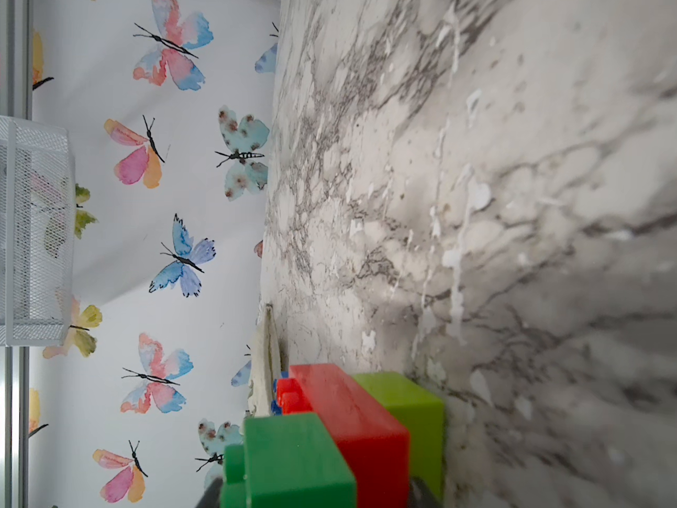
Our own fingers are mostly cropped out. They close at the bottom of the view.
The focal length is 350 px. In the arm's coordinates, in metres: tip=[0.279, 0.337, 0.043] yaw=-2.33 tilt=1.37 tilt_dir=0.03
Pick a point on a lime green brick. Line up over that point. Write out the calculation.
Lime green brick: pixel (409, 401)
Going straight down, the gripper lands at: (438, 495)
Gap right in the image ≈ 0.008 m (as if seen from straight overhead; perspective puts the point's pixel left of the landing spot)
Gap up in the image ≈ 0.025 m
Image right, in the arm's axes = (cos(yaw), sin(yaw)) = (cos(-2.33), sin(-2.33)) = (-0.688, -0.725)
Image up, in the arm's axes = (-sin(yaw), cos(yaw)) = (0.725, -0.688)
Move = gap right × image right + gap up × image up = 0.008 × (-0.688, -0.725) + 0.025 × (0.725, -0.688) = (0.013, -0.023) m
Target = tip + move = (0.279, 0.337) + (0.013, -0.023) = (0.292, 0.314) m
Length of the move = √(0.013² + (-0.023)²) = 0.026 m
Lined up before the move (within 0.02 m)? 0.026 ≥ 0.02, so no
